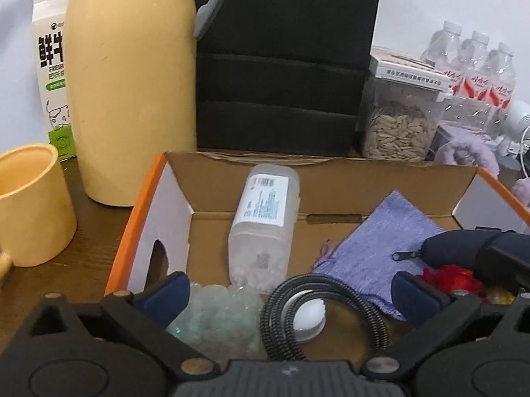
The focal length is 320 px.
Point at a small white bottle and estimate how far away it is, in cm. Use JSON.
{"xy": [261, 233], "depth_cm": 19.5}
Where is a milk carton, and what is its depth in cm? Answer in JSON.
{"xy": [49, 34], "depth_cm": 25.4}
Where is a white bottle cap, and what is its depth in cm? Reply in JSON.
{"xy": [449, 26], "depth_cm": 40.9}
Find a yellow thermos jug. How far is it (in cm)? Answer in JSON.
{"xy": [134, 25], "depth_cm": 20.6}
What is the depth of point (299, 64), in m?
0.368
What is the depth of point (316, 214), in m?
0.310
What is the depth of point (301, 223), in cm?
30.2
